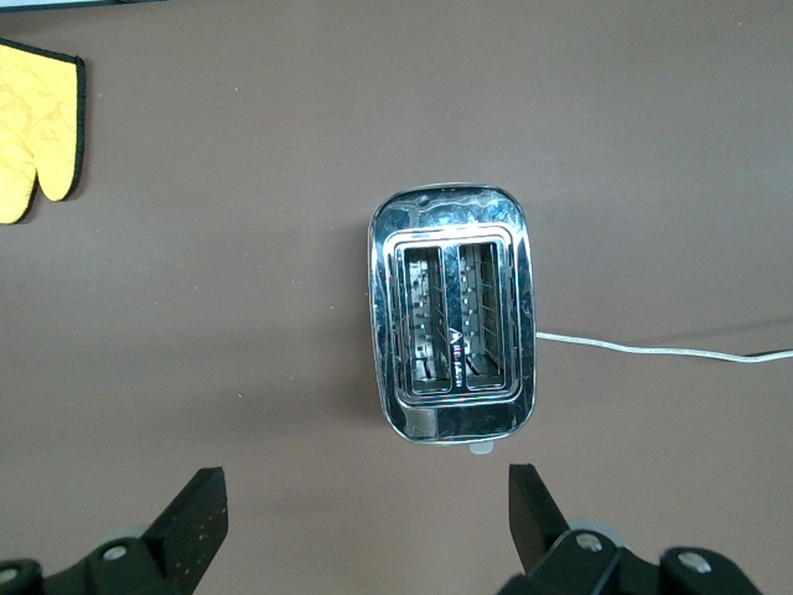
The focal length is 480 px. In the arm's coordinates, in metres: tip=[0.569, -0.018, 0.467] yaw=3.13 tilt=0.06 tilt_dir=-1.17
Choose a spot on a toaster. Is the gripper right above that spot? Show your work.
Toaster: at (452, 314)
Spot straight below the gripper: (392, 343)
Gap right in the picture ≈ 0.057 m
Gap up in the picture ≈ 0.028 m
Picture right, in the arm's axes = (cos(yaw), sin(yaw)) = (cos(3.13), sin(3.13)) = (-1.000, 0.012)
Picture up, in the arm's axes = (-sin(yaw), cos(yaw)) = (-0.012, -1.000)
Move = gap right × picture right + gap up × picture up = 0.057 × (-1.000, 0.012) + 0.028 × (-0.012, -1.000) = (-0.057, -0.027) m
New position = tip + move = (0.569, -0.018) + (-0.057, -0.027) = (0.512, -0.045) m
Length of the move = √((-0.057)² + (-0.027)²) = 0.063 m
Lined up (within 0.02 m)? 0.063 ≥ 0.02, so no
